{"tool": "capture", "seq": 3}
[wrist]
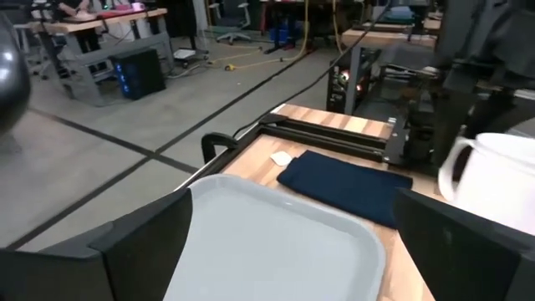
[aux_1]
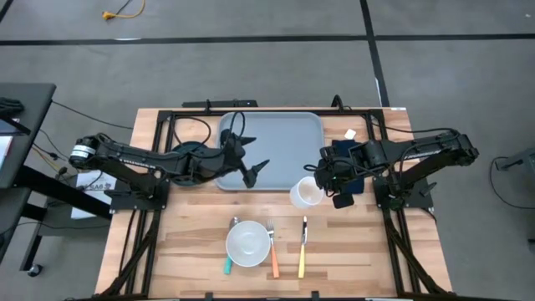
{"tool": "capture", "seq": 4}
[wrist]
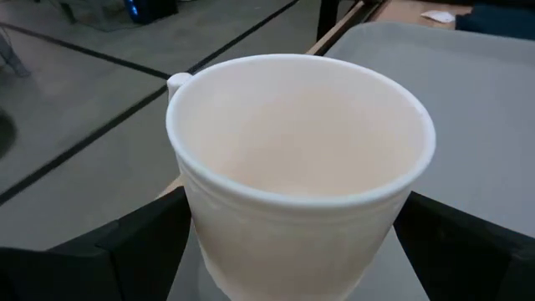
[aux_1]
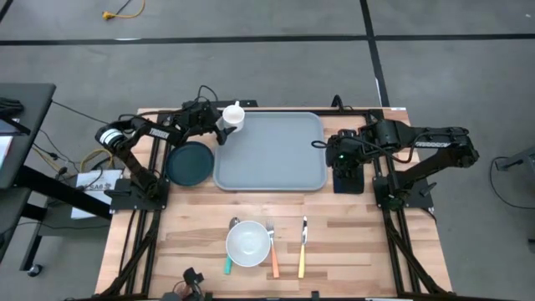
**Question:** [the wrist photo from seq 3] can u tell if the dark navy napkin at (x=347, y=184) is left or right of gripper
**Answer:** I'm going with right.

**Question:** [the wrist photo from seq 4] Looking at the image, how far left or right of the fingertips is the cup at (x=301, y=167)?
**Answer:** Should be 0.6 cm to the right.

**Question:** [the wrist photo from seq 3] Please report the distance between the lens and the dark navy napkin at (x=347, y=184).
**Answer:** Close to 51.4 cm.

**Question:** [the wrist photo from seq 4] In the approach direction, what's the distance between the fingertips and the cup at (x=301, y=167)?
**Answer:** Approximately 2.5 cm.

